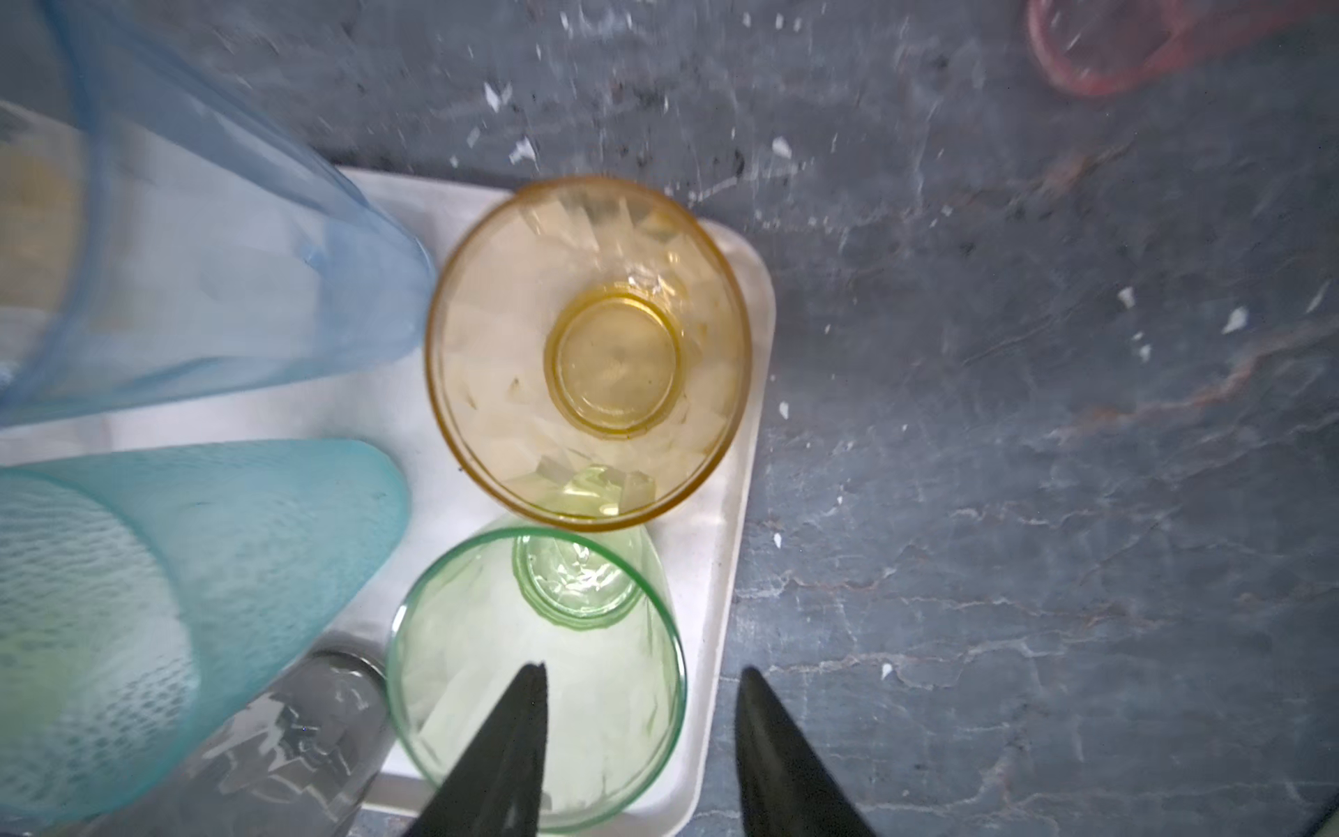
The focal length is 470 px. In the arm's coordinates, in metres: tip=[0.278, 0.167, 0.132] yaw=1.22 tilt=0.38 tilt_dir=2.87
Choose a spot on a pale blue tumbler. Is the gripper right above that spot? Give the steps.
Pale blue tumbler: pixel (183, 562)
Going straight down, the gripper lands at: (656, 516)
Gap right in the picture ≈ -0.108 m
Gap up in the picture ≈ 0.018 m, after correcting for the viewing angle (in raw pixels, the point is below the landing spot)
Picture right, in the arm's axes = (cos(yaw), sin(yaw)) = (cos(1.22), sin(1.22)) = (0.344, 0.939)
Picture up, in the arm's axes = (-sin(yaw), cos(yaw)) = (-0.939, 0.344)
Move = gap right × picture right + gap up × picture up = -0.108 × (0.344, 0.939) + 0.018 × (-0.939, 0.344) = (-0.054, -0.095) m
Target = tip + move = (0.278, 0.167) + (-0.054, -0.095) = (0.224, 0.072) m
Distance to move = √((-0.054)² + (-0.095)²) = 0.109 m
Lined up (within 0.02 m)? 0.109 ≥ 0.02, so no
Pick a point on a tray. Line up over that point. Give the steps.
Tray: pixel (369, 405)
Going straight down, the gripper lands at: (656, 516)
Gap right in the picture ≈ -0.131 m
Gap up in the picture ≈ 0.047 m
Picture right, in the arm's axes = (cos(yaw), sin(yaw)) = (cos(1.22), sin(1.22)) = (0.344, 0.939)
Picture up, in the arm's axes = (-sin(yaw), cos(yaw)) = (-0.939, 0.344)
Move = gap right × picture right + gap up × picture up = -0.131 × (0.344, 0.939) + 0.047 × (-0.939, 0.344) = (-0.089, -0.107) m
Target = tip + move = (0.278, 0.167) + (-0.089, -0.107) = (0.189, 0.060) m
Distance to move = √((-0.089)² + (-0.107)²) = 0.139 m
Lined up before moving (within 0.02 m)? 0.139 ≥ 0.02, so no
